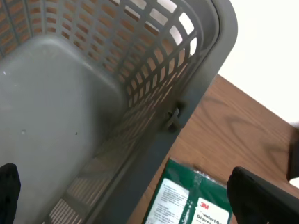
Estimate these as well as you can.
**Question:** Are my finger tips less than 30cm off from the basket at [206, 15]? Return a boolean.
**Answer:** True

